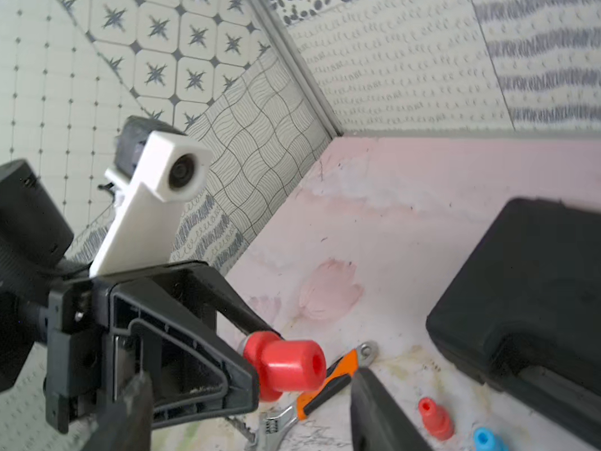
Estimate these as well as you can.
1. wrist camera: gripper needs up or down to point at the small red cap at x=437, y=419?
In the gripper's camera frame, the direction toward the small red cap at x=437, y=419 is down.
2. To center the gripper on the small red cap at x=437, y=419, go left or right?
In this image, the small red cap at x=437, y=419 sits on the gripper's right.
